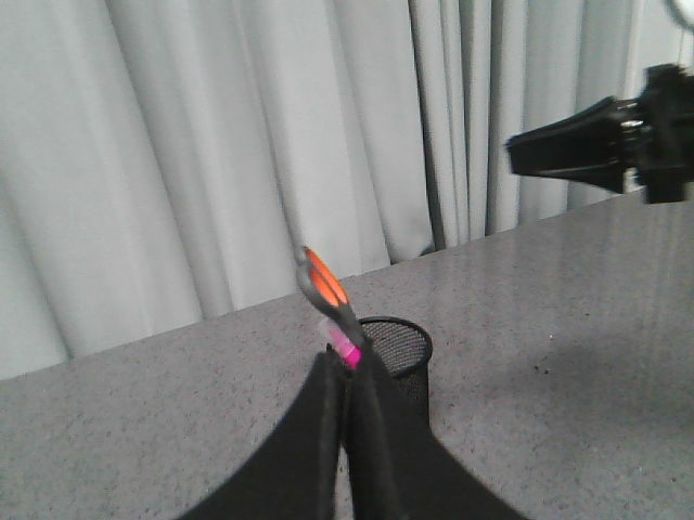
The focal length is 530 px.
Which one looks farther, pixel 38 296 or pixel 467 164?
pixel 467 164

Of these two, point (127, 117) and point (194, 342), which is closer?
point (127, 117)

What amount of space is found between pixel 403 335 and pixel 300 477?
412mm

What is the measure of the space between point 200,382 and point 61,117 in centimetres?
30.7

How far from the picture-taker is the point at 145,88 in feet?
1.934

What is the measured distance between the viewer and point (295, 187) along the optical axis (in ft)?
2.292

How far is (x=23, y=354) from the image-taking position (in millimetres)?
597

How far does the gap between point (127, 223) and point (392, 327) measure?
315 mm

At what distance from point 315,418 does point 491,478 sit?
1.327 feet

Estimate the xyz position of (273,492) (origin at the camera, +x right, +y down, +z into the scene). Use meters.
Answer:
(-0.009, 0.030, 0.065)

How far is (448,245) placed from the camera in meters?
0.866

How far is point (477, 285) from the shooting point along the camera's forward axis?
0.722m

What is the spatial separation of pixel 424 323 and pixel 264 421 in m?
0.231

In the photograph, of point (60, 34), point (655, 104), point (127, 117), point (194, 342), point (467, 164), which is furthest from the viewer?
point (467, 164)

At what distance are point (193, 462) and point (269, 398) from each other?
96mm

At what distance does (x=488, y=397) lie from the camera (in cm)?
52.0

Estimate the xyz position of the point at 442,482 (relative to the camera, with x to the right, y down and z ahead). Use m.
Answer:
(0.012, 0.031, 0.068)

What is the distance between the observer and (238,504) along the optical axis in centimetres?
6.2

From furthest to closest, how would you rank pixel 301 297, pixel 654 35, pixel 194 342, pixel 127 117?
pixel 654 35 > pixel 301 297 > pixel 194 342 > pixel 127 117

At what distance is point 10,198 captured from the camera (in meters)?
0.560

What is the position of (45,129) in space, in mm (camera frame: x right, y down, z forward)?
(-309, -111, 551)

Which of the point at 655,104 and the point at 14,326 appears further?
the point at 14,326

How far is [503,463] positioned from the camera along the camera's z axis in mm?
445
